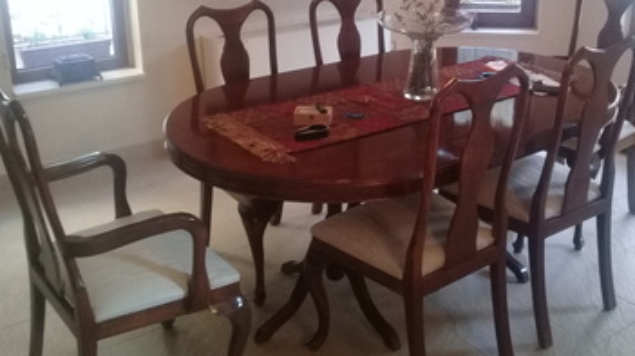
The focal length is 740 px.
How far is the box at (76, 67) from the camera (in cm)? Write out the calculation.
Opposite edges: (52, 72), (98, 64)
True span ≈ 23.2 cm
Span in pixels = √((98 − 52)² + (72 − 64)²) = 47 px
Depth = focal length × true span ÷ span in pixels = 740 × 23.2 ÷ 47 = 365.3 cm
